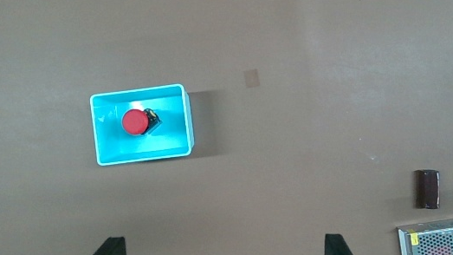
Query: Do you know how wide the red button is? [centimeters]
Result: 3.8 centimeters
